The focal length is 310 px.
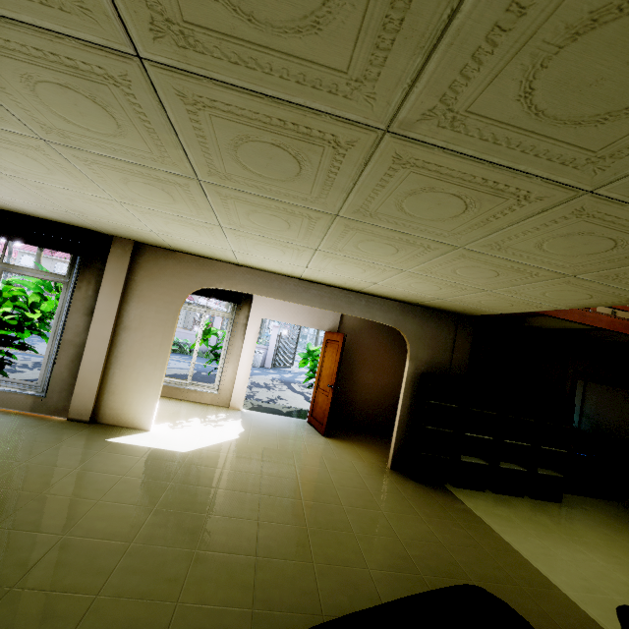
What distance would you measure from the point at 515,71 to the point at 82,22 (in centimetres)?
146

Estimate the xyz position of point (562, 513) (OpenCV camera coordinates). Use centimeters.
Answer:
(385, 309, 488)

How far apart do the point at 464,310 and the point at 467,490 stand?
2880 millimetres

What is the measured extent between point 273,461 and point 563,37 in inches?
194

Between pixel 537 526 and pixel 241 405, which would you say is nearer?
pixel 537 526

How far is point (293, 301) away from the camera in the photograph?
518cm

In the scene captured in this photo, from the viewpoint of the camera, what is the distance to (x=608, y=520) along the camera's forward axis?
16.3 ft

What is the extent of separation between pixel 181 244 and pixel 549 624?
18.0 feet

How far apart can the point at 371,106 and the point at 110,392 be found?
521 cm

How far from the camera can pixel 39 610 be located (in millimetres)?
1852

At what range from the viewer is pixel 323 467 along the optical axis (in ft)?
15.7

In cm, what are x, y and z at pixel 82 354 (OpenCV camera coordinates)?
(-348, 60, 471)

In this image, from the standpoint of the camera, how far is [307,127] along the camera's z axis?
4.61 feet

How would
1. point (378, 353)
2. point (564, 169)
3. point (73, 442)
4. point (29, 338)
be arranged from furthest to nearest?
point (29, 338)
point (378, 353)
point (73, 442)
point (564, 169)

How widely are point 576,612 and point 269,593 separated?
8.92 feet

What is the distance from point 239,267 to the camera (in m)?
5.08

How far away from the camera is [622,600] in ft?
9.99

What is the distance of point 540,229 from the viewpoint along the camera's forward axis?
1.90m

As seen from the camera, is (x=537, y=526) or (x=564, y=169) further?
(x=537, y=526)

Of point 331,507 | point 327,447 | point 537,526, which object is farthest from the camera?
point 327,447

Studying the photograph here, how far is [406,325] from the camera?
5.43 meters

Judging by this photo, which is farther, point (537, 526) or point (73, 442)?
point (537, 526)

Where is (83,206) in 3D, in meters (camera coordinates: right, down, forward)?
(-2.58, -1.20, 3.51)
